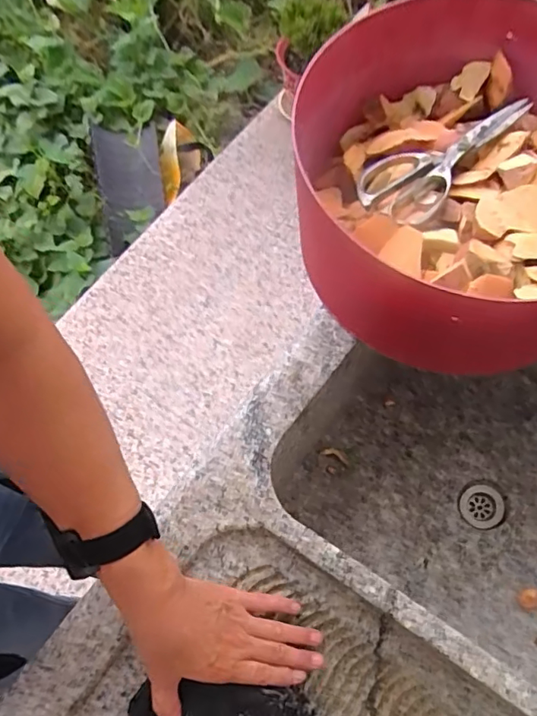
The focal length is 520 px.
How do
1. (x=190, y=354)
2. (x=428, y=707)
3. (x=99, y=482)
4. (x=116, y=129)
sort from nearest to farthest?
(x=99, y=482) < (x=428, y=707) < (x=190, y=354) < (x=116, y=129)

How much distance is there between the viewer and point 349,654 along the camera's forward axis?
18.23 inches

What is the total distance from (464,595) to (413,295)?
404 mm

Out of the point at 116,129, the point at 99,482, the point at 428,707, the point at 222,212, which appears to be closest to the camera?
the point at 99,482

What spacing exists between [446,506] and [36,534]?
0.52 meters

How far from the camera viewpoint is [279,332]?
145.6 cm

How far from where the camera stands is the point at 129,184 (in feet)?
6.34

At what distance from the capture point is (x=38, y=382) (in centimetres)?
32.5

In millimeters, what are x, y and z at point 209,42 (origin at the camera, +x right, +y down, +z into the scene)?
(-186, -1061, 2187)

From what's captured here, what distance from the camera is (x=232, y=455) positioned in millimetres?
516

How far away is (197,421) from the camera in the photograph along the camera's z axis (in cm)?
137.0

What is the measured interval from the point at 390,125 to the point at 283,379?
0.32 m

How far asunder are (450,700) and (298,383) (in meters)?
0.36

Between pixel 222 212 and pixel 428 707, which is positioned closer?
pixel 428 707

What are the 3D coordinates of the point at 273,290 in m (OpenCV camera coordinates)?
(0.025, -0.158, 1.519)

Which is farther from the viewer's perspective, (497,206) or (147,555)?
(497,206)

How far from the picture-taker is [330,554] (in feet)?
1.51

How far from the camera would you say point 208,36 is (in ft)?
7.15

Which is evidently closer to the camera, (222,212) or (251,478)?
(251,478)

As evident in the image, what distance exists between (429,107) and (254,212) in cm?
101.5

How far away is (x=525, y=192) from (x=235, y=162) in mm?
1312

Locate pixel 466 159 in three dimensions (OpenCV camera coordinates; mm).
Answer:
(197, -182, 548)

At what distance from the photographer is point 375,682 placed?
0.46 metres
